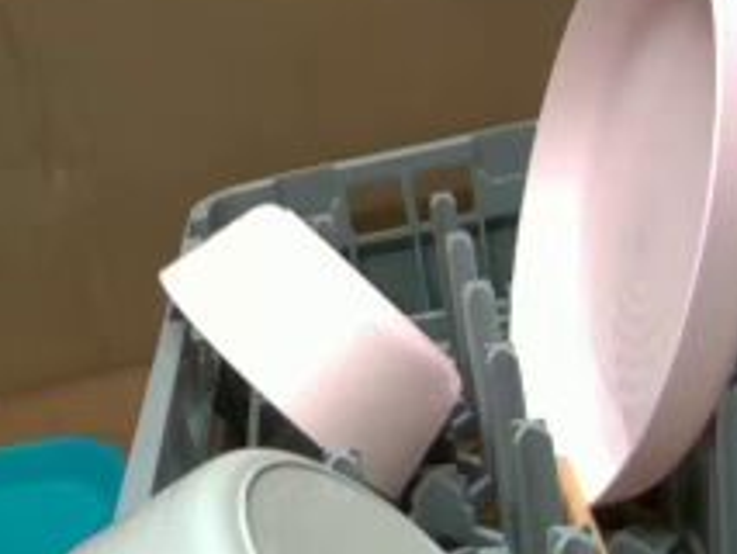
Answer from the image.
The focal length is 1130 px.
What distance is the point at (721, 195) from the camera at? [millimeters]
=> 286mm
Can you tell how far the point at (641, 192) is from the camera? [millimeters]
=> 407mm
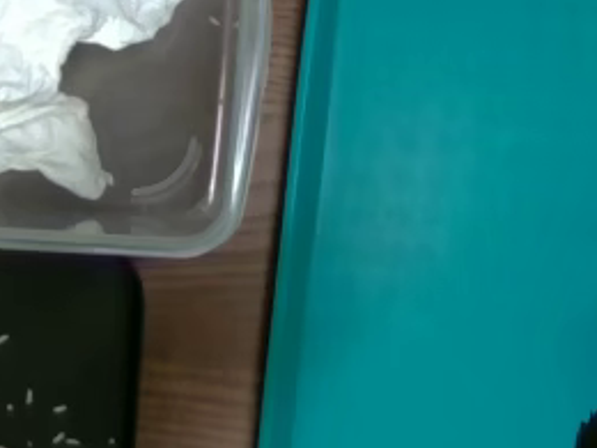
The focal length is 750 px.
What distance is the point at (295, 348) from the camera at? [millimeters]
=> 353mm
Can you tell how far the point at (168, 235) is from the camera? [millimeters]
=> 337mm
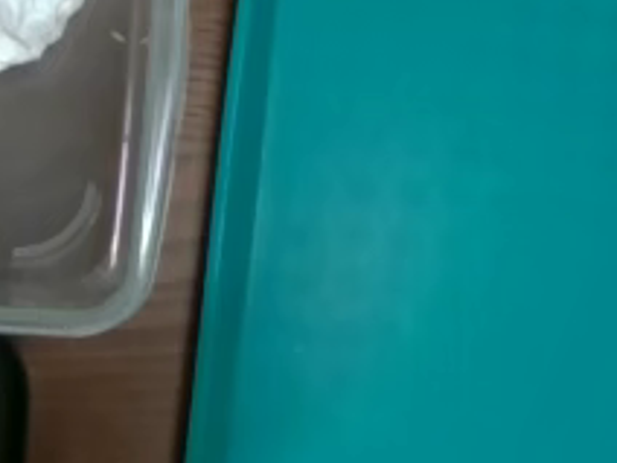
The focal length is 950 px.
What distance is the point at (577, 403) from the camera at? [millimeters]
=> 372mm
Can you tell how far the point at (609, 269) is from the camera? [millimeters]
=> 376mm
